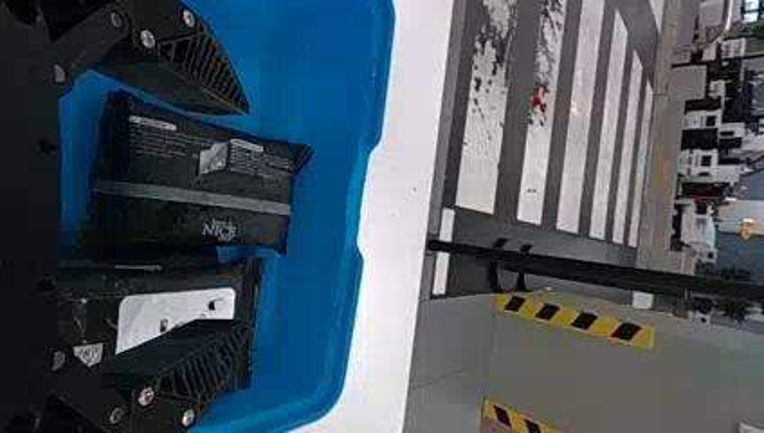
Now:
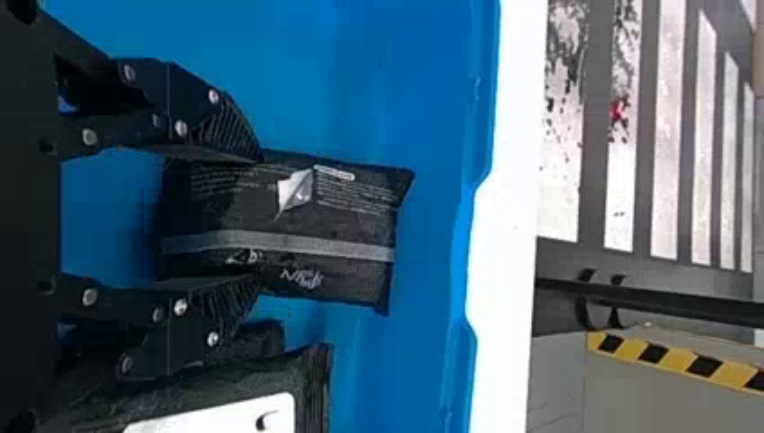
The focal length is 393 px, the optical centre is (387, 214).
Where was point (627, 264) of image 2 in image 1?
[535, 235]
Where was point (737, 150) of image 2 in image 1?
[635, 140]
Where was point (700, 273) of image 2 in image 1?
[595, 246]
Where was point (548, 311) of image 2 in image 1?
[464, 274]
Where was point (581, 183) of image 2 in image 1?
[500, 159]
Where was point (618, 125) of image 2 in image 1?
[538, 109]
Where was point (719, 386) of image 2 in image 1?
[594, 337]
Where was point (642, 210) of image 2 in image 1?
[552, 187]
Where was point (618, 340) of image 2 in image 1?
[521, 300]
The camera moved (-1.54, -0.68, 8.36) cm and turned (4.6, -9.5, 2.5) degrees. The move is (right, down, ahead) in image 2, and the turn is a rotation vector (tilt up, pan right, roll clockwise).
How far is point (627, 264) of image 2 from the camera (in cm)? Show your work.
In image 1: (535, 235)
Lens distortion: small
With the camera's turn undone = (535, 235) rotated by (-4.6, 9.5, -2.5) degrees = (618, 261)
Disparity in x = 618 - 627 = -9 px, too small to triangulate
Estimated depth ≈ 241.0 cm
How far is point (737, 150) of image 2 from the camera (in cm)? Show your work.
In image 1: (635, 140)
Lens distortion: small
With the camera's turn undone = (635, 140) rotated by (-4.6, 9.5, -2.5) degrees = (730, 151)
Disparity in x = 730 - 737 = -7 px, too small to triangulate
Estimated depth ≈ 411.0 cm
